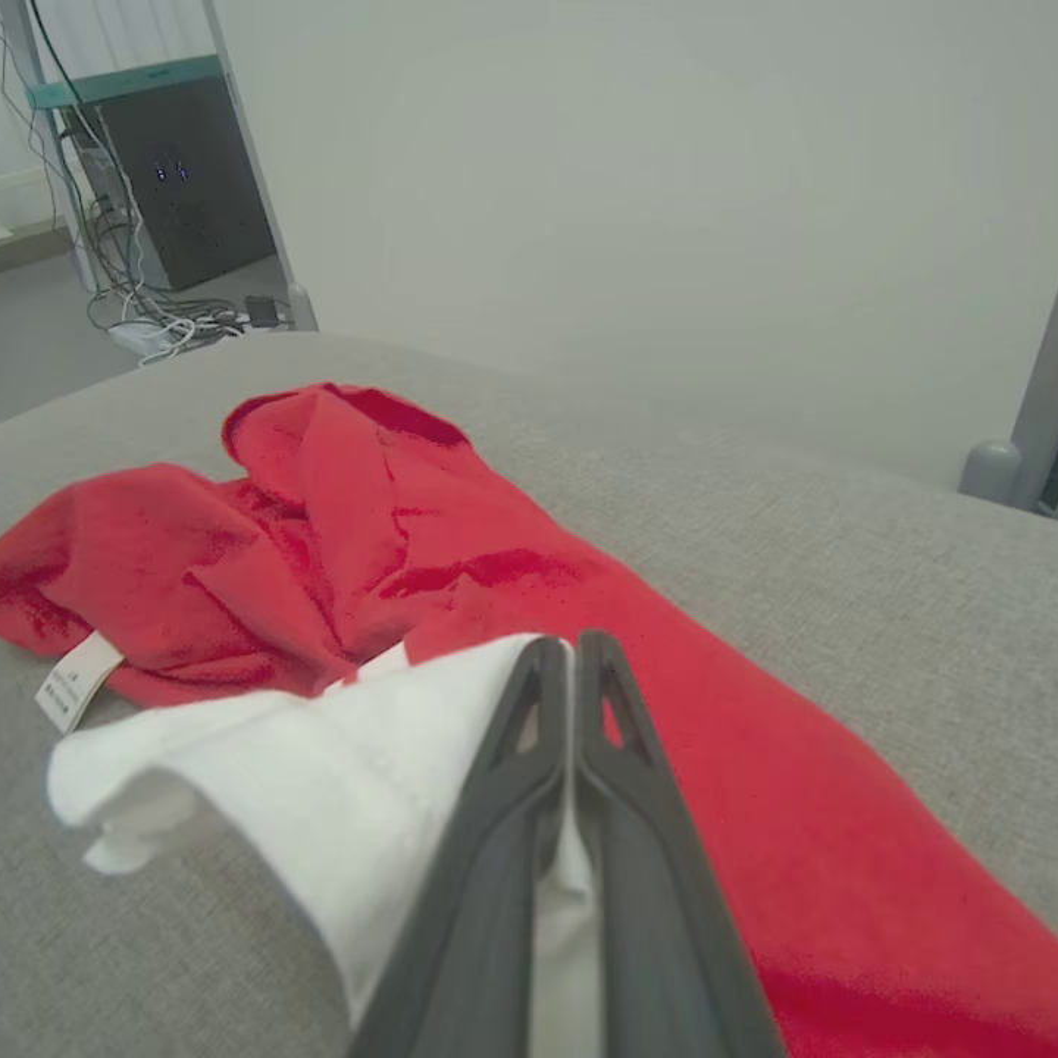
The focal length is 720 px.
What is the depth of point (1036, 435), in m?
0.56
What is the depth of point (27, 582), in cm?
25.5
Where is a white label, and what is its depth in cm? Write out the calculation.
Pixel: (90, 663)
Edge pixels: (49, 718), (104, 640)
Size in pixels = √((104 - 49)² + (718 - 640)²) = 95 px
Physical size ≈ 3.1 cm
Distance = focal length · physical size / size in pixels = 720 · 3.1 / 95 = 23.5 cm
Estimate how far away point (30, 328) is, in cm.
193.3
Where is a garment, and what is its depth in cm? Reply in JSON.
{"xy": [259, 578], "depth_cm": 21.4}
